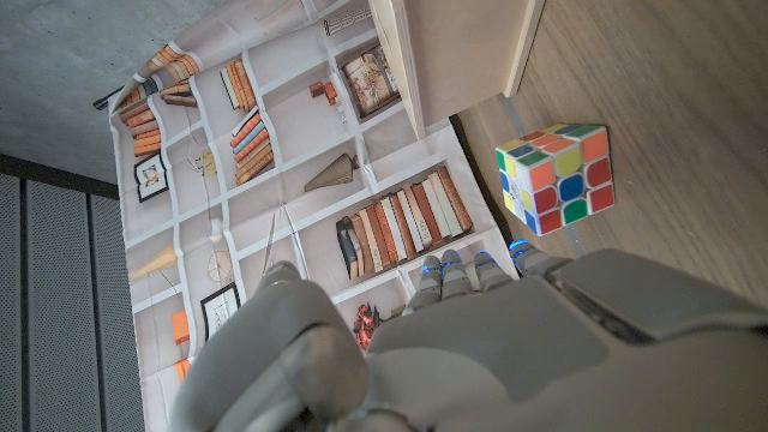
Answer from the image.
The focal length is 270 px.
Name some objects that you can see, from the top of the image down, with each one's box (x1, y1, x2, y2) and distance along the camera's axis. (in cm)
printed bookshelf curtain: [109, 0, 505, 431], 66.4 cm
rubik's cube: [497, 124, 614, 236], 18.7 cm

